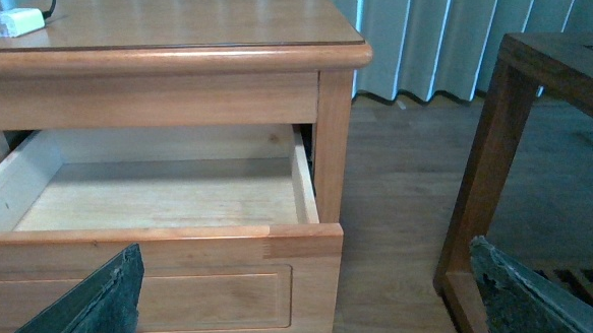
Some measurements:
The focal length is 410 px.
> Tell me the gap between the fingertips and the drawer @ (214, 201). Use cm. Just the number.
41.7
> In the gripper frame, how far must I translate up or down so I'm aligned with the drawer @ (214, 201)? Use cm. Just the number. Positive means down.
22.8
